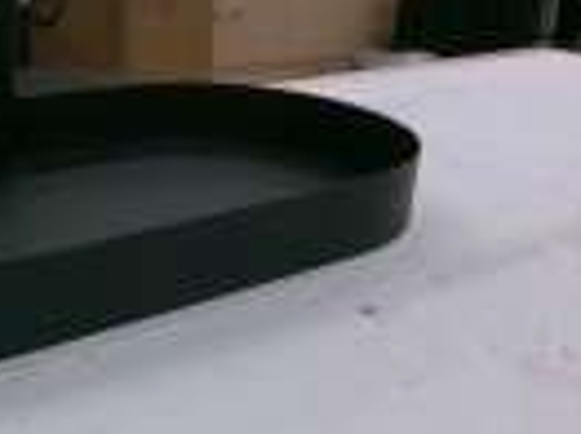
(1) Depth estimate for the spot at (547,117), please.
Solution: roughly 0.596 m
(2) Which of these is closer to the viewer: the spot at (184,50) or the spot at (569,321)?
Solution: the spot at (569,321)
(3) distance from camera to the spot at (223,343)?
Solution: roughly 0.288 m
(4) Guess how far the spot at (246,298) is from the lens.
Solution: roughly 0.318 m
(5) Is it more than 0.1 m from the camera to the spot at (28,272)? Answer yes or no.
Solution: yes
